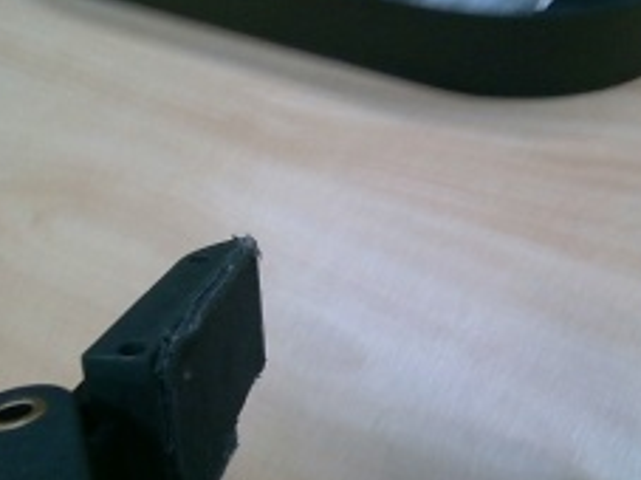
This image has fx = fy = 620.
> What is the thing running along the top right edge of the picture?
The curved side of a dark tray or container
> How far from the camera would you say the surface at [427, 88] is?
about 19.5 cm
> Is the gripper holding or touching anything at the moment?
No, the gripper finger in view isn't holding or touching anything.
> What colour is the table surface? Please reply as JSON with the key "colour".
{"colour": "light beige"}
